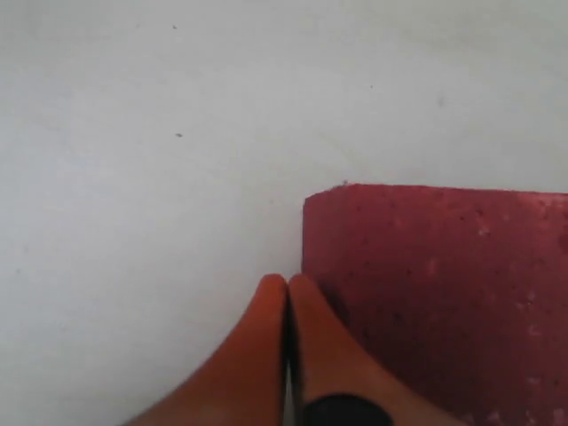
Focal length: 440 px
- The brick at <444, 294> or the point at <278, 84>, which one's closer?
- The closer one is the brick at <444, 294>.
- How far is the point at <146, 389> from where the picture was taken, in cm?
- 13.5 cm.
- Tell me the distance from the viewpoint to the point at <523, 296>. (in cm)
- Estimated at 10.5 cm.
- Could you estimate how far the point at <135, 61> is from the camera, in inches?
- 5.7 in or so.
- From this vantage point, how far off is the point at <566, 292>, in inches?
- It's roughly 4.2 in from the lens.
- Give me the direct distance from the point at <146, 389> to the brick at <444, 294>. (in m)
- About 0.093 m apart.
